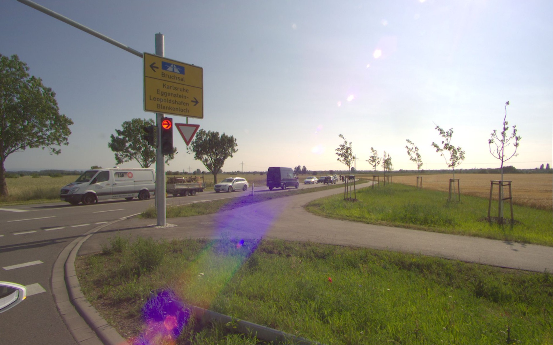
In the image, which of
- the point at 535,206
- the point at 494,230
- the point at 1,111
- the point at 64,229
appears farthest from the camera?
the point at 1,111

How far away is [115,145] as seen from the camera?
35504 mm

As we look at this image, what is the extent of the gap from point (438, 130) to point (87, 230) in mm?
23400

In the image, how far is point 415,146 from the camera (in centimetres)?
3595

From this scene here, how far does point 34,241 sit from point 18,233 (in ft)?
5.36

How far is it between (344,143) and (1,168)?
30551mm

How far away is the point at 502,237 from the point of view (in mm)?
8757

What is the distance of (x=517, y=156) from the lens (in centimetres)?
1203

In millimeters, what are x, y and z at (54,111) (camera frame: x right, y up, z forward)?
(-22078, 6294, 28046)

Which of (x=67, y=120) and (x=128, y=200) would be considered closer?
(x=128, y=200)

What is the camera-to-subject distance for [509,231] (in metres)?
9.72

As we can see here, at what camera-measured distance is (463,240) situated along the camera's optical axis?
27.7 ft

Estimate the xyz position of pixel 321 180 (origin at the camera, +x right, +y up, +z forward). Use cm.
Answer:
(1017, -57, 6380)

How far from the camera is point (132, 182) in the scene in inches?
782

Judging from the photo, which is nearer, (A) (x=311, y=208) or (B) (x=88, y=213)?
(B) (x=88, y=213)

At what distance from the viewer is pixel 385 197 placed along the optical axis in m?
24.9

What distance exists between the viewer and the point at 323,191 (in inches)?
1280

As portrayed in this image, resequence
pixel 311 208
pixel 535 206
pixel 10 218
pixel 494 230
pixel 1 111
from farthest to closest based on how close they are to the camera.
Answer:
pixel 1 111 → pixel 535 206 → pixel 311 208 → pixel 10 218 → pixel 494 230

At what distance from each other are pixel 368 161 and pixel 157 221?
2796 centimetres

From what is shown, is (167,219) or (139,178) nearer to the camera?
(167,219)

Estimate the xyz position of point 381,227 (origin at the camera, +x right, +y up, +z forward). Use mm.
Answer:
(3804, -1754, 10290)

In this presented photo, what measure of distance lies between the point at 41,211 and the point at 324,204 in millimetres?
14700

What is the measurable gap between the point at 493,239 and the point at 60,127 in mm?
35162
